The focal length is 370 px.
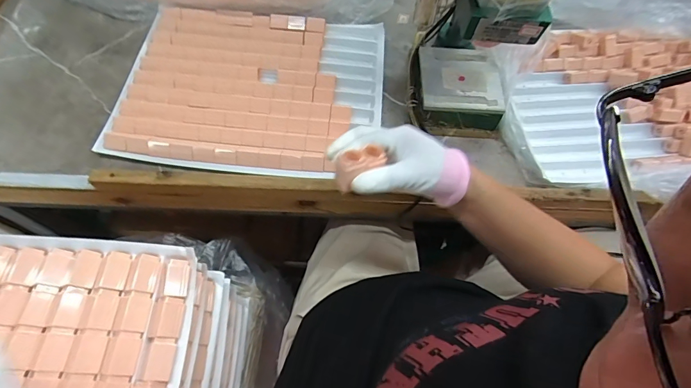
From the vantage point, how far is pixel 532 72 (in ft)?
2.013

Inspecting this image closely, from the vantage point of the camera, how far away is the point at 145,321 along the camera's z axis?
0.355 metres

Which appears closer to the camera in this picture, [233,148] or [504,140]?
[233,148]

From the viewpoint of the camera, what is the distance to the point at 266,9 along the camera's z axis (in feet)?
2.030

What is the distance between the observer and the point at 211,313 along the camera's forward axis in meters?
0.453

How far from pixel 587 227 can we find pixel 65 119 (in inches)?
32.91

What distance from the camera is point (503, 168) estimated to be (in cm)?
55.2

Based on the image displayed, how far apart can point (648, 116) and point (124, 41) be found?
2.833ft

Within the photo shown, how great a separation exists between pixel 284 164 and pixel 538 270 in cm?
33.9

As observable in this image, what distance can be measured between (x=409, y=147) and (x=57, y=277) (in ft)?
1.213

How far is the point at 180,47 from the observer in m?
0.591

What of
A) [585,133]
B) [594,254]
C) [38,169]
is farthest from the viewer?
[585,133]

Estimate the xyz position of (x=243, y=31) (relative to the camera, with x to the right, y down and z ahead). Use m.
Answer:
(-0.169, -0.271, 0.610)

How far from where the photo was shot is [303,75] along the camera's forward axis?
22.67 inches

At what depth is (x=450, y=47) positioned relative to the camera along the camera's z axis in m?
0.594

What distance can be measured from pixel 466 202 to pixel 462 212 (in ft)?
0.054

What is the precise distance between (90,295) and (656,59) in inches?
34.88

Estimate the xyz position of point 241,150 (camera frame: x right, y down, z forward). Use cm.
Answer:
(-14.4, -6.1, 51.0)

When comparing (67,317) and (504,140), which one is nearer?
(67,317)

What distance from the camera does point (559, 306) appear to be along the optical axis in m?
0.274

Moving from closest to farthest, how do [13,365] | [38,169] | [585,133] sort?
1. [13,365]
2. [38,169]
3. [585,133]

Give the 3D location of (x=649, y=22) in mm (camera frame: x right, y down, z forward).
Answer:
(508, -286, 614)
